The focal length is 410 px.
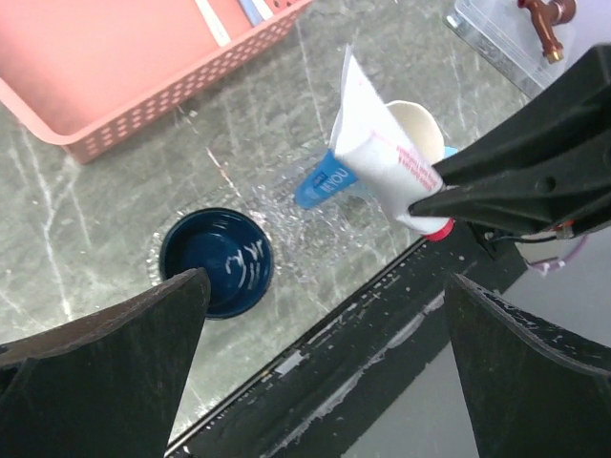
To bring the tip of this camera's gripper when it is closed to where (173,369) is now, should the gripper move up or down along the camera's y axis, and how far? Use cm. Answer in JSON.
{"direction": "down", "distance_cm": 2.3}

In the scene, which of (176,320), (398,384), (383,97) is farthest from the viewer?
(383,97)

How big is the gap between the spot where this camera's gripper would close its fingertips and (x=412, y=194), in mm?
97

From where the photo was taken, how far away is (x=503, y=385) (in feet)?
0.30

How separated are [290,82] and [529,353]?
17.79 inches

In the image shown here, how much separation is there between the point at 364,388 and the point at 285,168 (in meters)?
0.26

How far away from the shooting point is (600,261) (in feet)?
1.99

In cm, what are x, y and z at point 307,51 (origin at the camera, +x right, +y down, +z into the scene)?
(0.4, -21.3, 49.5)

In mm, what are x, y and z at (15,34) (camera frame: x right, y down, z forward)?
(-260, -175, 394)

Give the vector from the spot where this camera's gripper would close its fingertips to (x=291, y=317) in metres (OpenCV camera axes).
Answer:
(-0.021, 0.074, 0.287)

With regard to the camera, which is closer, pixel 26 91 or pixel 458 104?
pixel 26 91

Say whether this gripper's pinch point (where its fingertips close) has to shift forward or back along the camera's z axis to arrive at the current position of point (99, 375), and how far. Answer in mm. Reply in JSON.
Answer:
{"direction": "back", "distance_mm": 62}

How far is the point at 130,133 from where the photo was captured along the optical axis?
0.40 meters

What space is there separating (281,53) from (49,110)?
243 mm

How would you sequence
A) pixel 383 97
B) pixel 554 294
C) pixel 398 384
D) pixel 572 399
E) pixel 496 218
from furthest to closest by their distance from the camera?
pixel 554 294, pixel 383 97, pixel 398 384, pixel 496 218, pixel 572 399

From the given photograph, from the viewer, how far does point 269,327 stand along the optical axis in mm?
427

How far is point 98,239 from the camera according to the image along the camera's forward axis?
15.36 inches

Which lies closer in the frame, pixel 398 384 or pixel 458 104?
pixel 398 384

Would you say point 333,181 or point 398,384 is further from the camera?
point 398,384

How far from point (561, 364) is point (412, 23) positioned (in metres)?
0.59

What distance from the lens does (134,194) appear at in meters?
0.41

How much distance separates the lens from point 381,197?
0.23m

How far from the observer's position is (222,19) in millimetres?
460

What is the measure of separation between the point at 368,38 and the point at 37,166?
398 millimetres

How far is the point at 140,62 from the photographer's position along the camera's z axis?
0.43 m

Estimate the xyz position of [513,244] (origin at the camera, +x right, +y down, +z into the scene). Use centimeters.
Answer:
(28.9, 2.2, 54.9)

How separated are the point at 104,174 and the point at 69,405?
1.191ft
